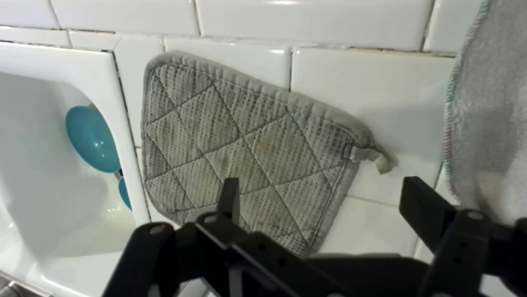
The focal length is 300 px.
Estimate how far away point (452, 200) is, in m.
0.212
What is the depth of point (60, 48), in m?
0.303
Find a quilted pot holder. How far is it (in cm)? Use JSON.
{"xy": [247, 148], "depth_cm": 25.2}
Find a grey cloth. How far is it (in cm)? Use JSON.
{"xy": [489, 94], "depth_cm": 16.9}
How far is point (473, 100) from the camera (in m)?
0.172
